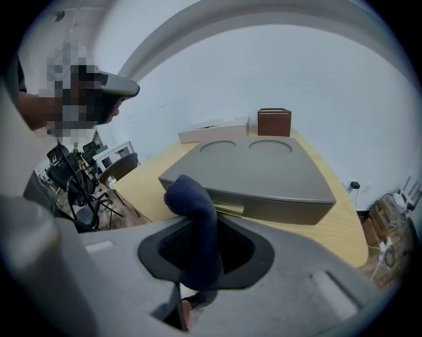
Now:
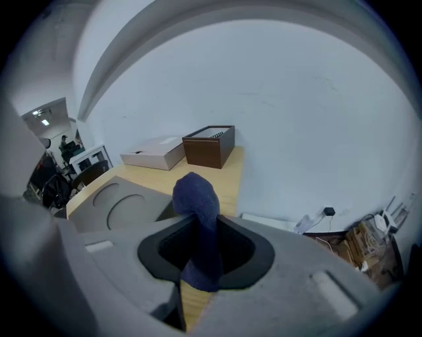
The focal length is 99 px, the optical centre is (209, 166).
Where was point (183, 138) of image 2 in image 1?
[258, 112]
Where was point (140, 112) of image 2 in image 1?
[184, 99]
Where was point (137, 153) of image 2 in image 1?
[206, 127]
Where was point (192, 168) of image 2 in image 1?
[264, 137]
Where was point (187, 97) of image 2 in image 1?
[240, 84]
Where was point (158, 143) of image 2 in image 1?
[220, 122]
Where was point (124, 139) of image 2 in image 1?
[159, 130]
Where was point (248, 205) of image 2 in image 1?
hidden
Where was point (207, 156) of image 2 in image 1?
[278, 126]
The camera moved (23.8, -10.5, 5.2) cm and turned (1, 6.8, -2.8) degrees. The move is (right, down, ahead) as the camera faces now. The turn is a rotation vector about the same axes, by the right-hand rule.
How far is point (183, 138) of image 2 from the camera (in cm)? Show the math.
In image 1: (258, 112)
Lens distortion: too large to triangulate
Depth by eye ≈ 30.5 cm
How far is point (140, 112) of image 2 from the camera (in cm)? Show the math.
In image 1: (184, 99)
Lens distortion: too large to triangulate
Depth by eye ≈ 54.7 cm
